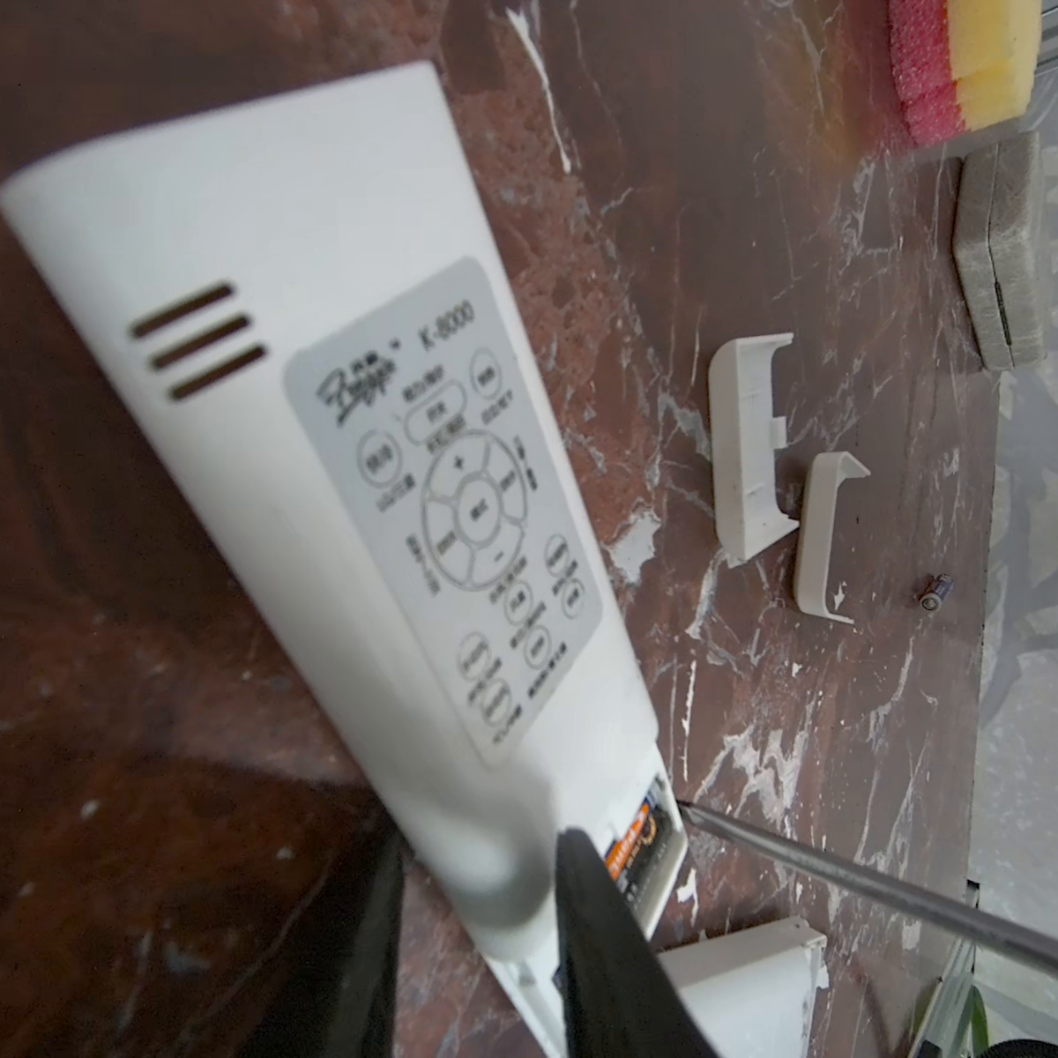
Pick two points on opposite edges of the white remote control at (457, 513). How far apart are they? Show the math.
True size ≈ 15.2 cm
Opposite edges: (200, 115), (681, 860)
Size in the image = √((681 - 200)² + (860 - 115)²) = 887 px
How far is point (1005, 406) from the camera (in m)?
0.554
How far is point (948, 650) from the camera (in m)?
0.418
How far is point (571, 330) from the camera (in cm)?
12.3
